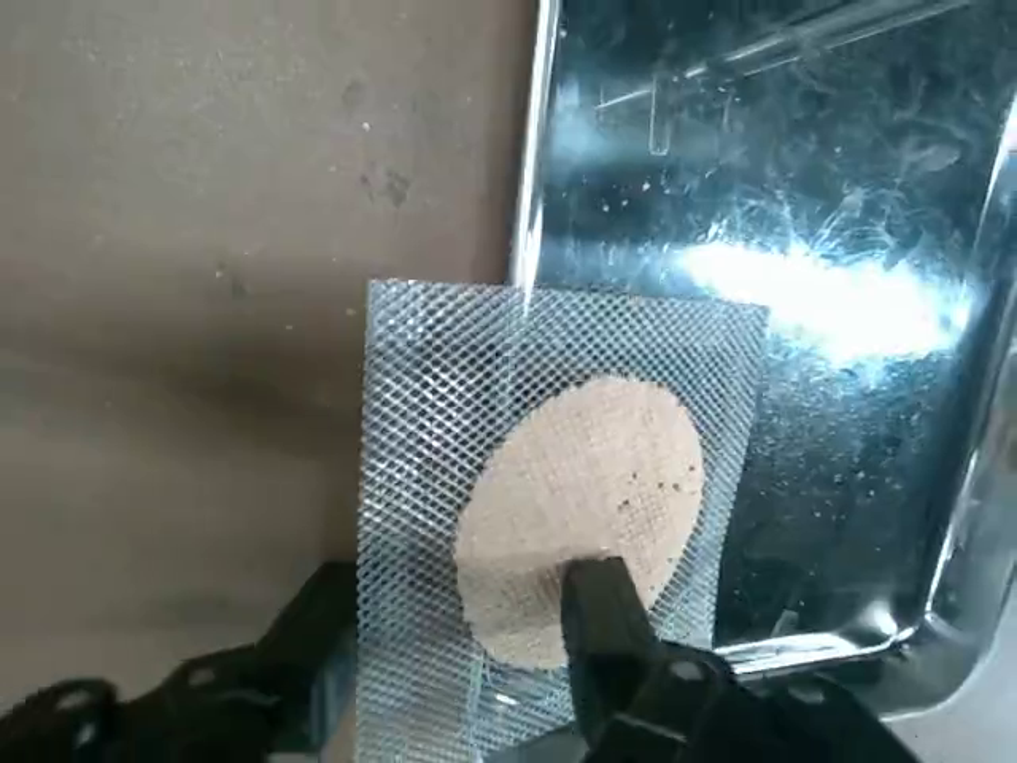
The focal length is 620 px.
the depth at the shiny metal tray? The camera is 18.2 centimeters from the shiny metal tray.
